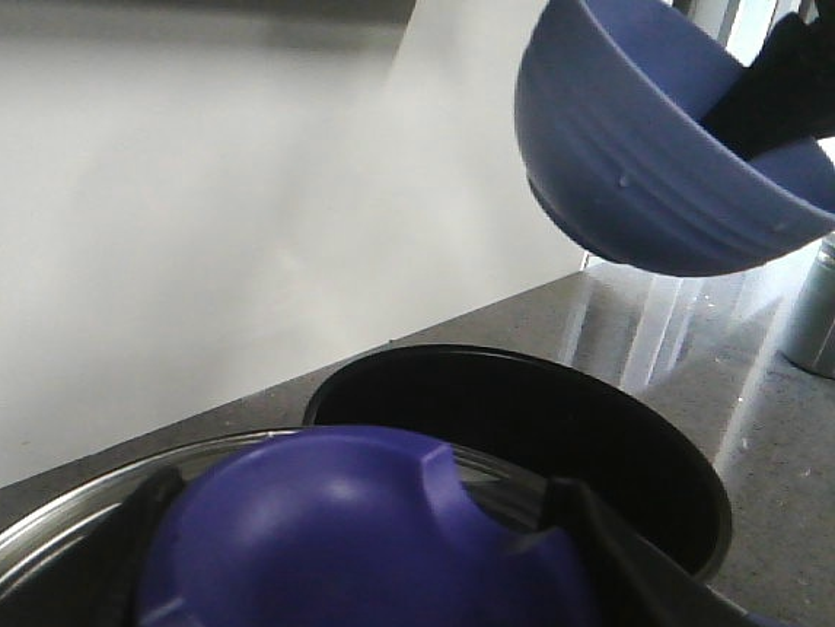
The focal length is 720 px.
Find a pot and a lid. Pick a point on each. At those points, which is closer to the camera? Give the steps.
Pot: pixel (516, 436), depth: about 39.2 cm
Lid: pixel (34, 548), depth: about 22.0 cm
Comparison: 22.0 < 39.2
Closer: lid
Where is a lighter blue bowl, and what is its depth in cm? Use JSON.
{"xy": [660, 139], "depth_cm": 23.5}
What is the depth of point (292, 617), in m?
0.086
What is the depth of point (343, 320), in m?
0.601
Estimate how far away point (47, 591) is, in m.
0.072
